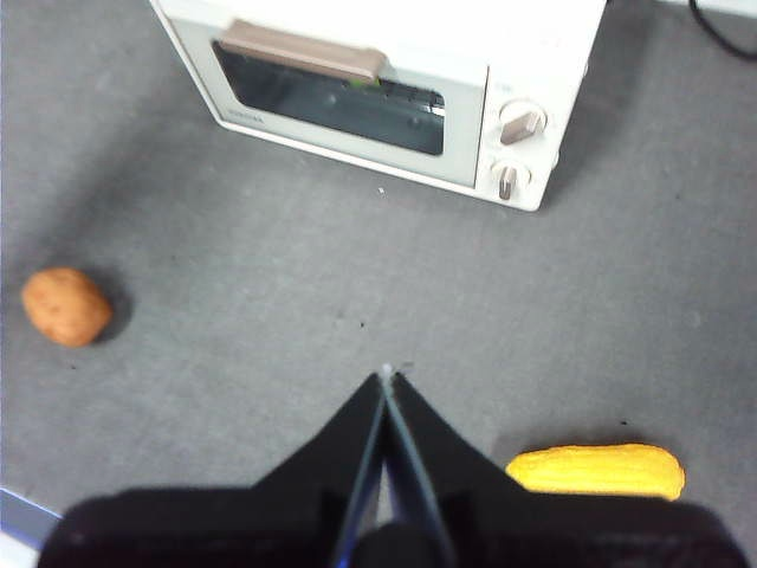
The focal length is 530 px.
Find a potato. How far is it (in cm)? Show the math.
Position in the image: (66, 307)
Edge pixels: (35, 275), (96, 336)
Span in the image = sqrt((96 - 35)^2 + (336 - 275)^2) = 86 px
Physical span: about 8.0 cm
Distance = focal length * physical span / span in the image = 530 * 8.0 / 86 = 49.3 cm
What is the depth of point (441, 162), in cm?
51.2
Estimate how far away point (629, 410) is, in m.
0.469
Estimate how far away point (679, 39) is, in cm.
63.2
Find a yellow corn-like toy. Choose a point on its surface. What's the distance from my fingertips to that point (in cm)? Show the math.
Where the fingertips would meet: pixel (387, 385), depth: about 13.4 cm
Yellow corn-like toy: pixel (645, 470), depth: about 41.2 cm
Forward = object depth - fingertip depth = 41.2 - 13.4 = 27.8 cm
Right of the fingertips: about 19.8 cm
Down from the fingertips: about 11.9 cm
Straight-line distance = sqrt(forward^2 + right^2 + down^2) = sqrt(27.8^2 + 19.8^2 + 11.9^2) = 36.1 cm
